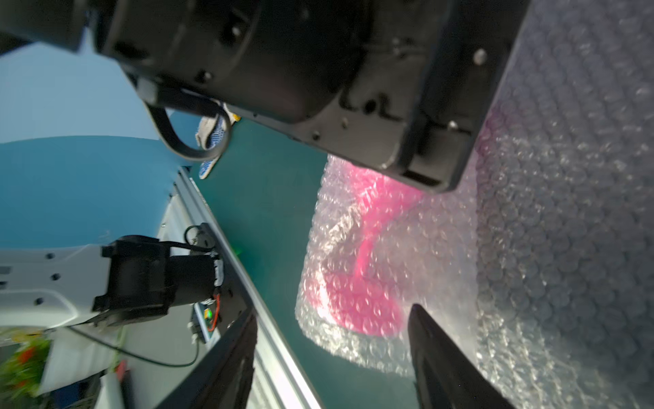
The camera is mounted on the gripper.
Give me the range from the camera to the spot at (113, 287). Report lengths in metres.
Approximately 0.237 metres.
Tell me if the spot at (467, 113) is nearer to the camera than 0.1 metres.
Yes.
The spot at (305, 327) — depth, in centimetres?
Approximately 15.5 centimetres.
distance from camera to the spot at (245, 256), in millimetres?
Approximately 331 millimetres.
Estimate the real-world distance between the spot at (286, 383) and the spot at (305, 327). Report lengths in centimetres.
Approximately 14.2 centimetres.
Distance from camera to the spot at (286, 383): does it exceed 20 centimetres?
Yes.
